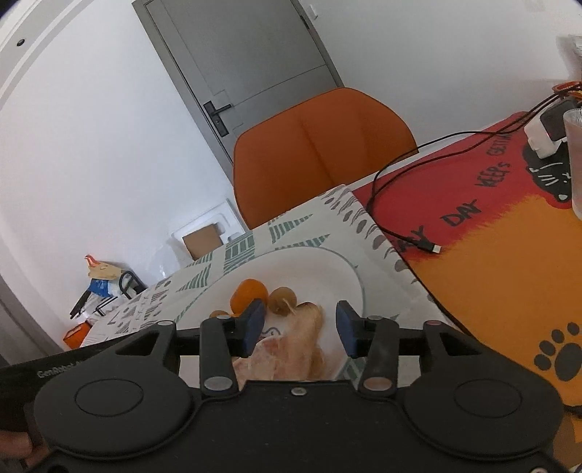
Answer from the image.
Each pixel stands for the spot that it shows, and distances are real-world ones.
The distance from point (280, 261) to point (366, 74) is 47.9 inches.
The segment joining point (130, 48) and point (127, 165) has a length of 30.5 inches.
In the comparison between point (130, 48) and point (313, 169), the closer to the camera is point (313, 169).
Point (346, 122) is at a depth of 25.7 inches.
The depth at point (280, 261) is 11.2 inches.
